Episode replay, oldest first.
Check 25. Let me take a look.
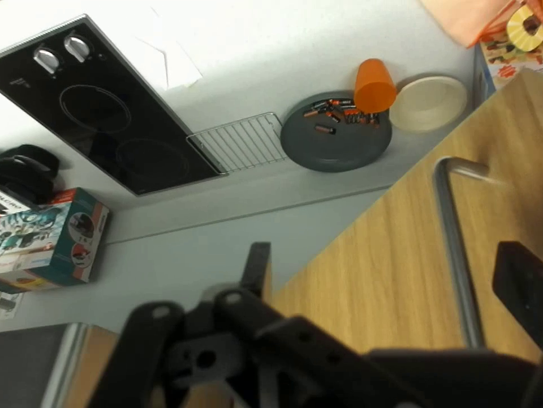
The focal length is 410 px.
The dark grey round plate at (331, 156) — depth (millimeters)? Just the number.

1001

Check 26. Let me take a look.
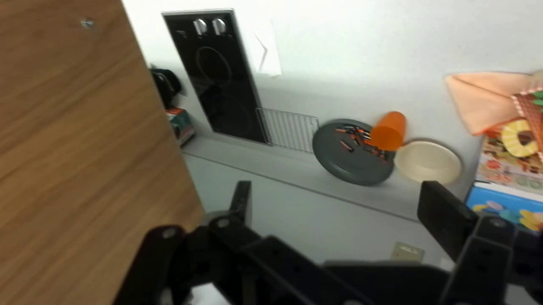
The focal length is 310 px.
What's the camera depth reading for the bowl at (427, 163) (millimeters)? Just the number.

838

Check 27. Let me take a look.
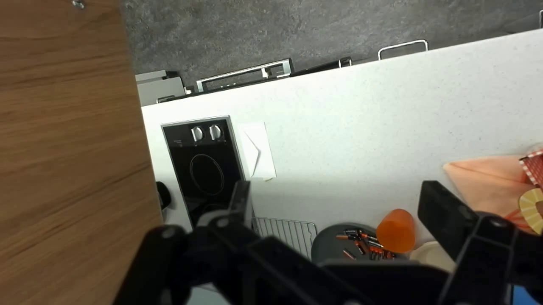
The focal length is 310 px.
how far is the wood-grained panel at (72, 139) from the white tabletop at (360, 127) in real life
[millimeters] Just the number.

592

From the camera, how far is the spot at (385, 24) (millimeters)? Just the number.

1418

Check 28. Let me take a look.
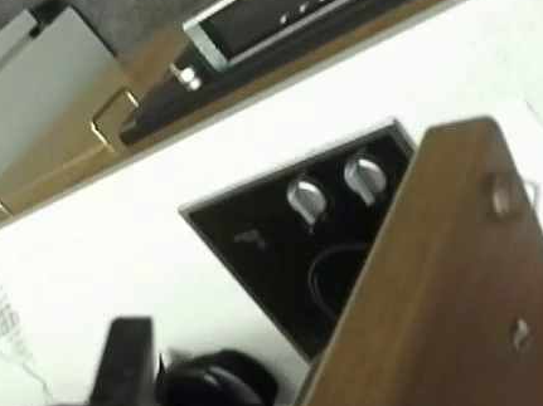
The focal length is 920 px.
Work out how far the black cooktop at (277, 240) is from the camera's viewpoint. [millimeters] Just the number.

1025

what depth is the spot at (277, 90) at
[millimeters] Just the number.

906

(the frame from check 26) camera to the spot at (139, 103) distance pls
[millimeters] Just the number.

310

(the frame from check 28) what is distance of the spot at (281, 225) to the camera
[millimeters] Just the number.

1007

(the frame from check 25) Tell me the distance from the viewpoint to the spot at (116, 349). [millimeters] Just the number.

98

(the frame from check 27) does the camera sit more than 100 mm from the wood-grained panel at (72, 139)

yes

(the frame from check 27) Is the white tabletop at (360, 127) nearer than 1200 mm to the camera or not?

yes

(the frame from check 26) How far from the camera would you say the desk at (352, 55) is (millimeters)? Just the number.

746

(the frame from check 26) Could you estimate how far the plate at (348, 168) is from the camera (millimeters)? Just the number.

990

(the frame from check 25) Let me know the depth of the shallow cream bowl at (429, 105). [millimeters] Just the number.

870

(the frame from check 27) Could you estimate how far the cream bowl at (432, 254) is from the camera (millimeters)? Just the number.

725

